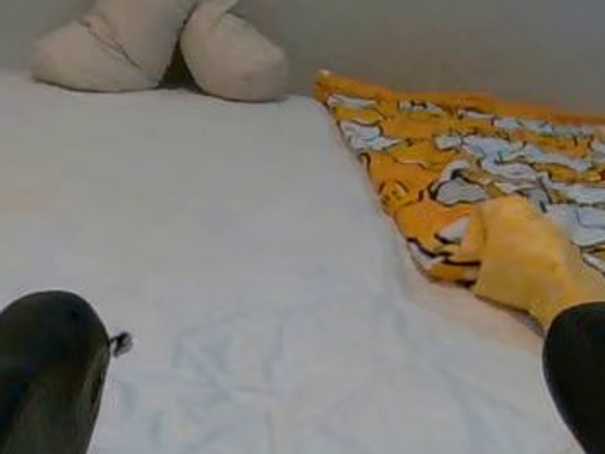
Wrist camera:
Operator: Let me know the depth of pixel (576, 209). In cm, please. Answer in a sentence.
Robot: In this image, the depth of pixel (576, 209) is roughly 85.3 cm.
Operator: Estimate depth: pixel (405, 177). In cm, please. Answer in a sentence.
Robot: Pixel (405, 177) sits 89.0 cm from the camera.
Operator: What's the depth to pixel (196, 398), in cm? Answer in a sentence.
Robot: The camera sees pixel (196, 398) at a depth of 42.9 cm.
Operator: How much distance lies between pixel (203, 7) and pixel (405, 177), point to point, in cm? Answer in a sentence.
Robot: From pixel (203, 7) to pixel (405, 177) it is 62.0 cm.
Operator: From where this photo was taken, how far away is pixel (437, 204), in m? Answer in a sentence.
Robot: Pixel (437, 204) lies at roughly 0.782 m from the camera.
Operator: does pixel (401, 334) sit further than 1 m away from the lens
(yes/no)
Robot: no
